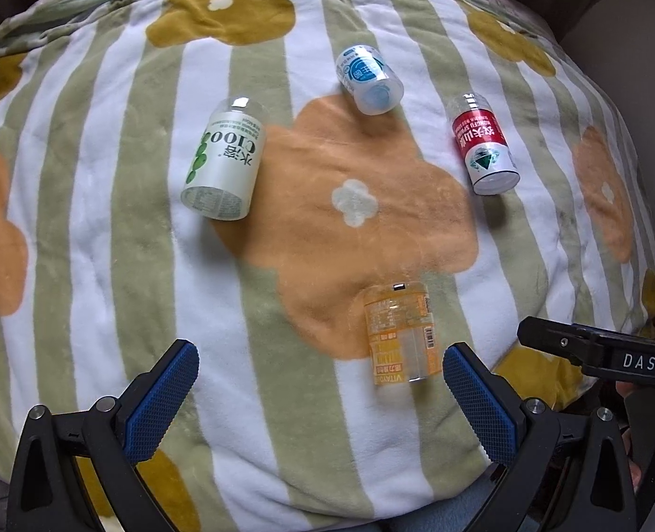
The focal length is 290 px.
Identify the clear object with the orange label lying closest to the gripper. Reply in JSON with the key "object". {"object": "plastic bottle"}
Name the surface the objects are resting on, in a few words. A striped, flower-patterned blanket
Tell me how far into the scene the spot at pixel x=89, y=147 sits, measured from the camera. Answer in a sentence. The camera is separated from the spot at pixel x=89, y=147 by 24.6 cm.
Report the depth value at the orange label at x=401, y=339. Answer in a sentence. From the viewpoint of this photo, the orange label at x=401, y=339 is 21.4 cm away.
What's farther from the viewpoint: the spot at pixel x=380, y=86 or the spot at pixel x=104, y=403? Answer in a sentence. Of the spot at pixel x=380, y=86 and the spot at pixel x=104, y=403, the one sitting further away is the spot at pixel x=380, y=86.
Which object lies further away from the lens, the flowered blanket at x=86, y=265 or the spot at pixel x=491, y=48? Answer in a sentence. Depth comparison of the flowered blanket at x=86, y=265 and the spot at pixel x=491, y=48: the farther is the spot at pixel x=491, y=48.
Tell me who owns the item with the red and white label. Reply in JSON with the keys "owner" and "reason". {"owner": null, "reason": "The photo doesn't show who owns it."}
